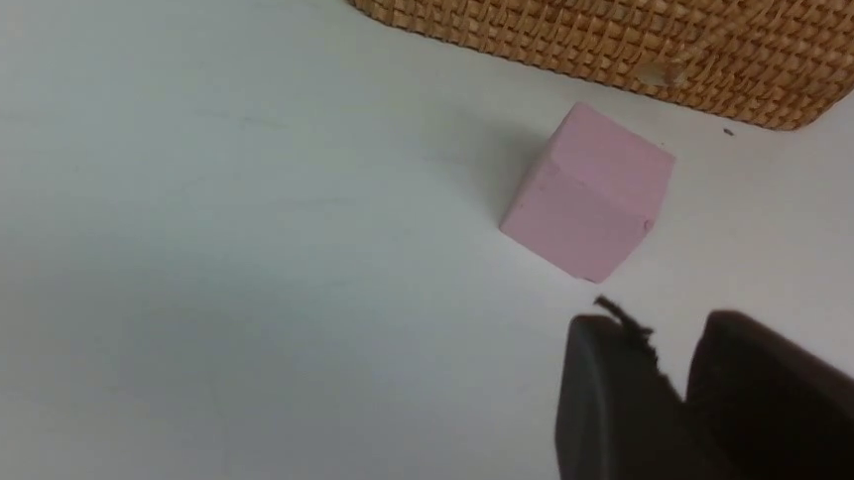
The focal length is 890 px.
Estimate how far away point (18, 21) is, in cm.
27.3
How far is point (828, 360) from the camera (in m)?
0.29
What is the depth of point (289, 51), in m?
0.30
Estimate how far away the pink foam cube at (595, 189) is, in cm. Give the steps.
Actual span ~ 4.5 cm
Edge pixels: (552, 262), (629, 132)
Apparent span = sqrt((629 - 552)**2 + (262 - 132)**2) = 151 px
Distance = focal length * actual span / apparent span = 890 * 4.5 / 151 = 26.5 cm
